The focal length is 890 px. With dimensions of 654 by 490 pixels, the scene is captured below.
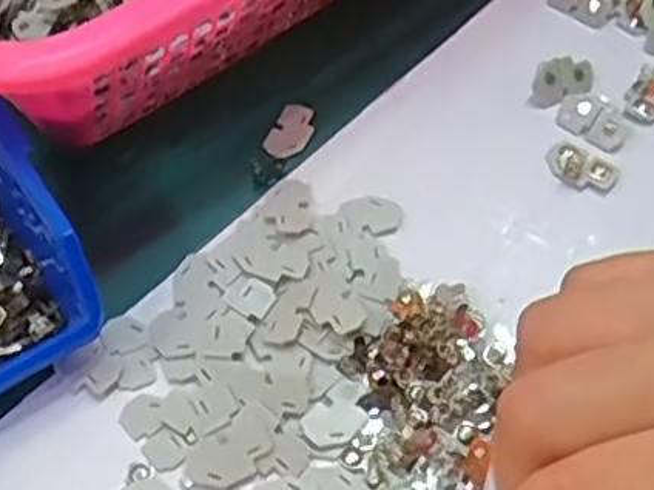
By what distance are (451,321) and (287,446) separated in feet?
0.227

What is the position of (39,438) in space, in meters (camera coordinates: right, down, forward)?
(-0.092, 0.062, 0.283)

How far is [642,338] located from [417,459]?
0.353 feet

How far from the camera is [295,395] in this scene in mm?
288

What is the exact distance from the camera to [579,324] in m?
0.202

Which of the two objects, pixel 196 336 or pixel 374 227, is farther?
pixel 374 227

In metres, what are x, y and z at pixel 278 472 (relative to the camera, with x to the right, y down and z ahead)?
(-0.015, 0.071, 0.277)

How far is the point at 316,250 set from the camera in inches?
12.52

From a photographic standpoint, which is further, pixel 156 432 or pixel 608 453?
pixel 156 432

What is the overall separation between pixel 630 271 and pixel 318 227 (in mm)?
133

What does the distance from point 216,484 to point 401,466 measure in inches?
2.27

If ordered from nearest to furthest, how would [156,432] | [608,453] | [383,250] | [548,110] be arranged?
[608,453] → [156,432] → [383,250] → [548,110]

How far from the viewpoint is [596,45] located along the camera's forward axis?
0.384 meters

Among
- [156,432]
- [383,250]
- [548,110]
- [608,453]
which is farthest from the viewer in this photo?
[548,110]

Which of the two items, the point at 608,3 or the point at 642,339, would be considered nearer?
the point at 642,339

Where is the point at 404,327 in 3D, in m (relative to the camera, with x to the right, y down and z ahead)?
(0.026, 0.027, 0.298)

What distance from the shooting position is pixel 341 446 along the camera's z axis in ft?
0.925

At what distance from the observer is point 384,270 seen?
0.315 m

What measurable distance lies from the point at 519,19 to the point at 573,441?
24.8 cm

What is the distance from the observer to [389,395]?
29.1 cm

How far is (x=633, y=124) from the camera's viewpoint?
353 mm

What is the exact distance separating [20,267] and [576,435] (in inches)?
8.16

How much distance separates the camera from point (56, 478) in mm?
277
